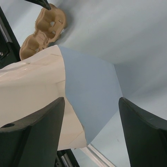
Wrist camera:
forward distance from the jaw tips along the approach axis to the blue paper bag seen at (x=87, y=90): 3 centimeters.
